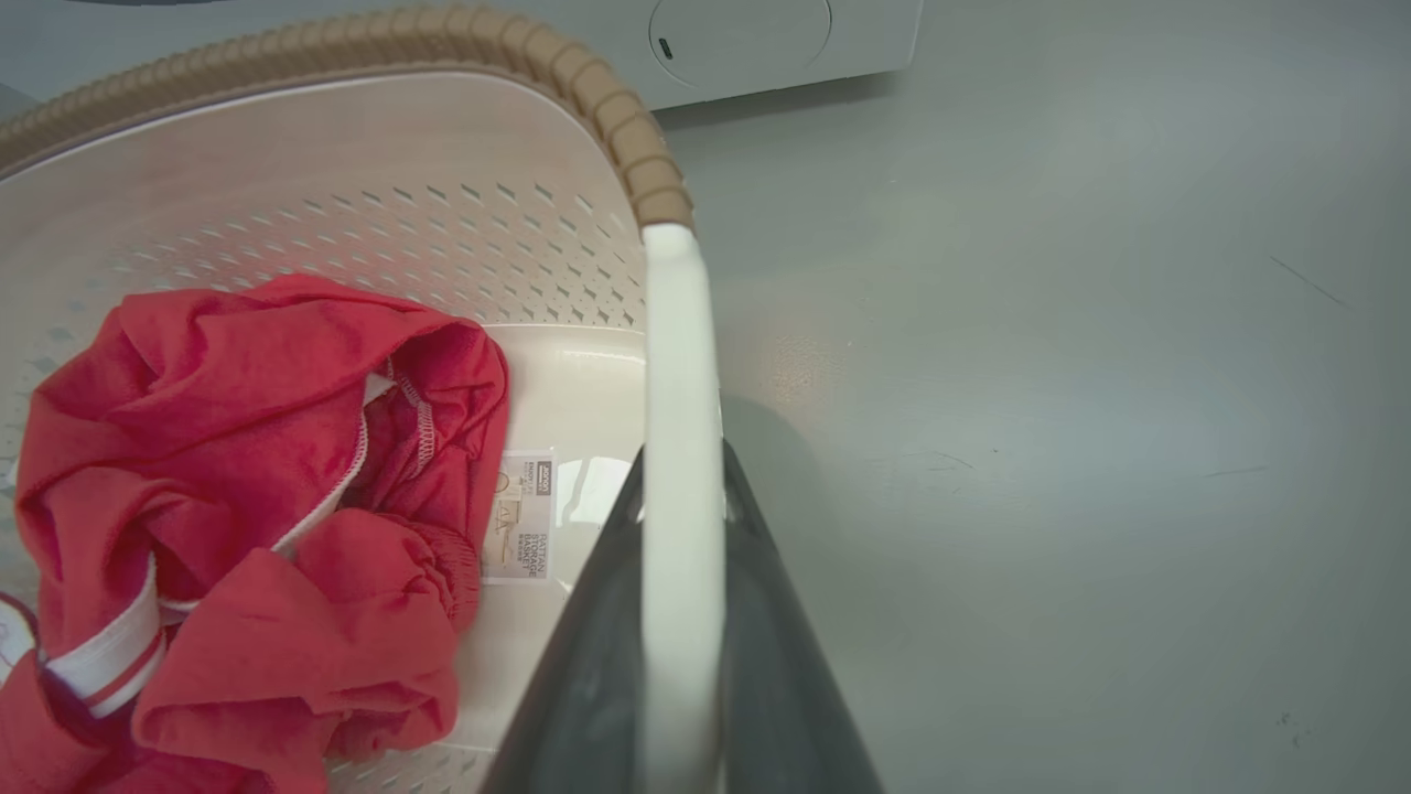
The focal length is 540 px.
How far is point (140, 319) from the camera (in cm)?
16.5
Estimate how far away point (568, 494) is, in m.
0.219
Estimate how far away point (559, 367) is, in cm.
23.3
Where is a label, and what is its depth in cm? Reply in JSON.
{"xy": [524, 516], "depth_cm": 21.8}
